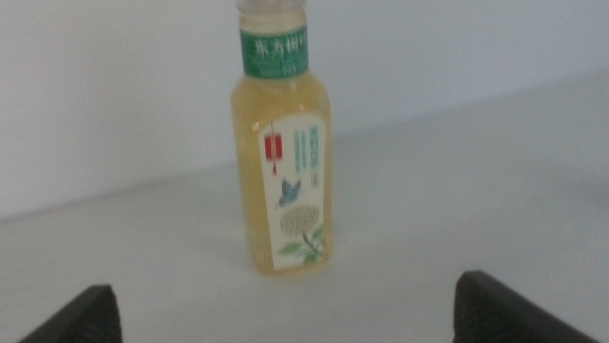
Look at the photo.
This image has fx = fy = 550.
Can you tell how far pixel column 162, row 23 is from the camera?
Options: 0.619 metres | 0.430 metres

0.430 metres

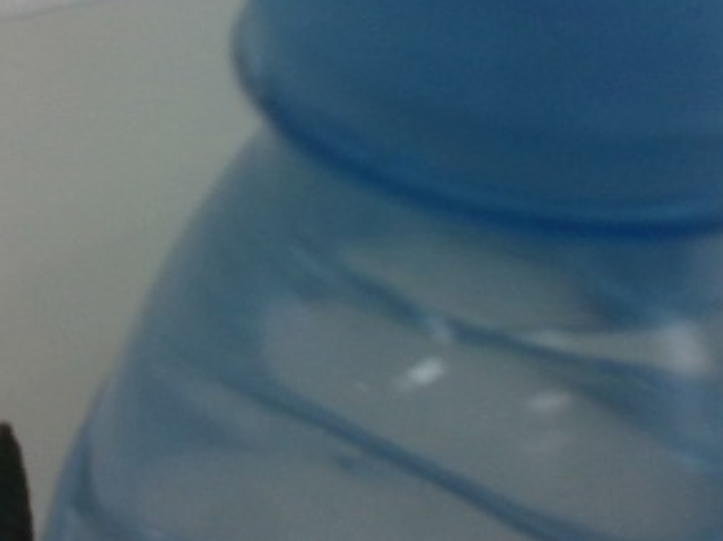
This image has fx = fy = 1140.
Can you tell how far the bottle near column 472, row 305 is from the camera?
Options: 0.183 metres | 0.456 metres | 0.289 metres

0.289 metres

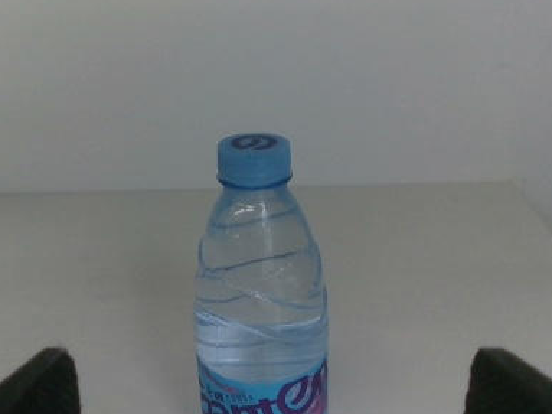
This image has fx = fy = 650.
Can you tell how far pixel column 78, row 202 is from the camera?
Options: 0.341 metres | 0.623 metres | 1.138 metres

0.623 metres

